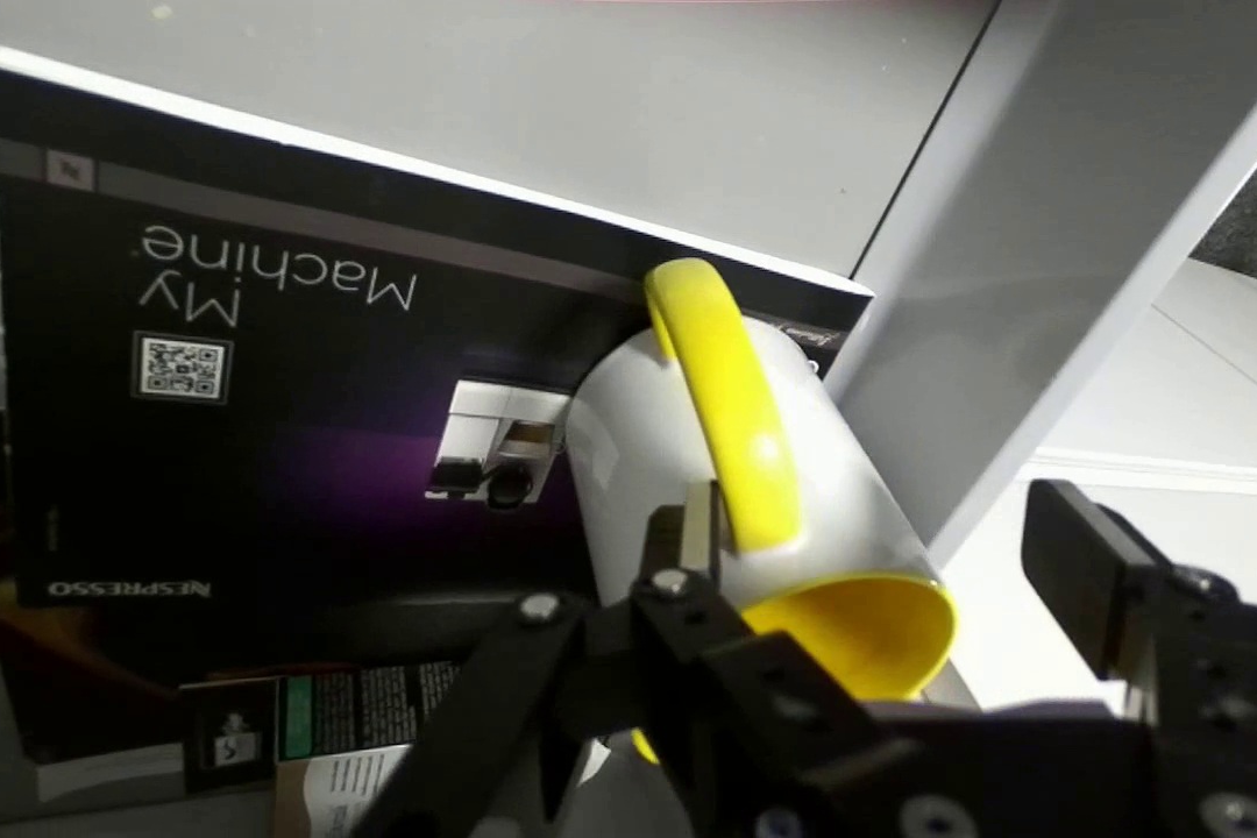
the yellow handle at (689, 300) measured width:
16 millimeters
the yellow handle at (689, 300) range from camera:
181 millimeters
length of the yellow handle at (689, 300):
72 millimeters
